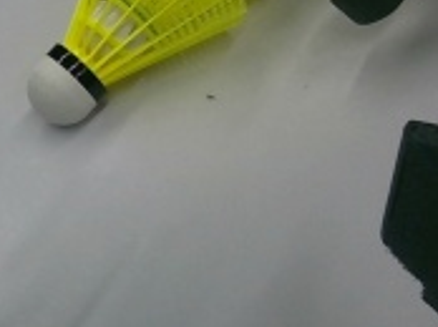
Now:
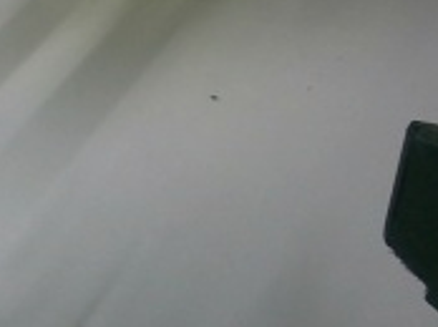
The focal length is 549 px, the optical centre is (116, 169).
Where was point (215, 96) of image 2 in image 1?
[211, 96]
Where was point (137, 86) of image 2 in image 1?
[133, 86]
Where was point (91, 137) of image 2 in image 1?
[88, 137]
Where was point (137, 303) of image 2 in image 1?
[134, 305]
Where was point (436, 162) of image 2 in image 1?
on the gripper
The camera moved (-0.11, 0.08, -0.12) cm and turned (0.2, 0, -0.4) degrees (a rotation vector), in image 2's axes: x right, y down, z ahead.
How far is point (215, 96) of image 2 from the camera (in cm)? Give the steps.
Match in image 1: (211, 96)
Lens distortion: small
With the camera's turn undone = (211, 96) rotated by (-0.2, 0, 0.4) degrees = (211, 99)
Parallax in x = 211 - 215 = -4 px, too small to triangulate
Depth by eye ≈ 21.0 cm
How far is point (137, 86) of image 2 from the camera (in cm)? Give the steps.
Match in image 1: (133, 86)
Lens distortion: small
With the camera's turn undone = (133, 86) rotated by (-0.2, 0, 0.4) degrees = (134, 88)
Parallax in x = 134 - 137 = -3 px, too small to triangulate
Depth by eye ≈ 22.1 cm
